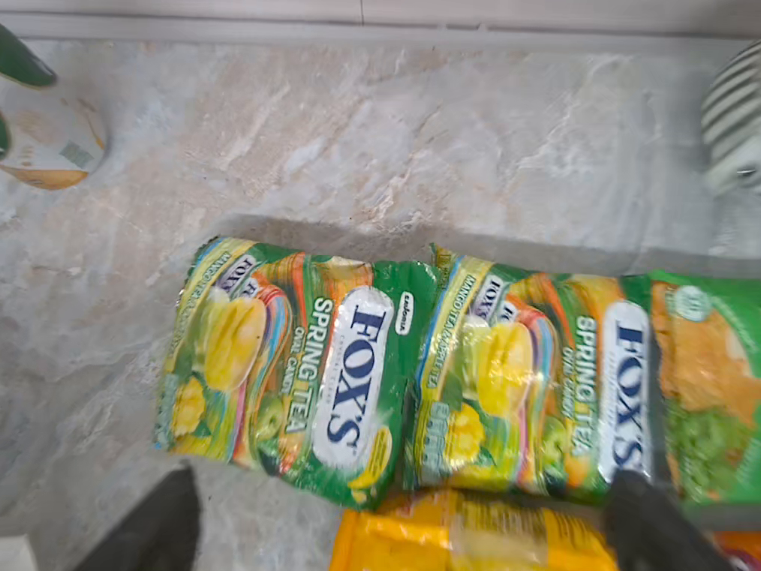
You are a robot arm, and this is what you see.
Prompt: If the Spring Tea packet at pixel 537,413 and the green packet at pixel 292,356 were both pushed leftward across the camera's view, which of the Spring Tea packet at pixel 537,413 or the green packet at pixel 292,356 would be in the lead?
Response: The green packet

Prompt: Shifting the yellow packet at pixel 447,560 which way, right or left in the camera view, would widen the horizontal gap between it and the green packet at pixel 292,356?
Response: Right

